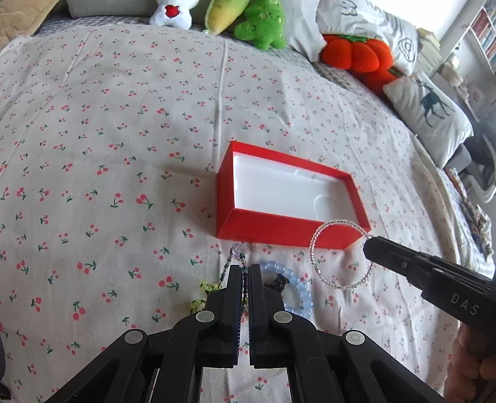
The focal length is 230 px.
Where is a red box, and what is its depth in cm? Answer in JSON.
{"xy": [267, 191], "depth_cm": 25.2}
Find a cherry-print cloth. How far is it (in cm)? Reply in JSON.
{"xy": [119, 123], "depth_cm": 25.5}
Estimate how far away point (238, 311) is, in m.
0.082
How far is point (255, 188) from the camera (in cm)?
24.6
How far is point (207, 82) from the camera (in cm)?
36.2
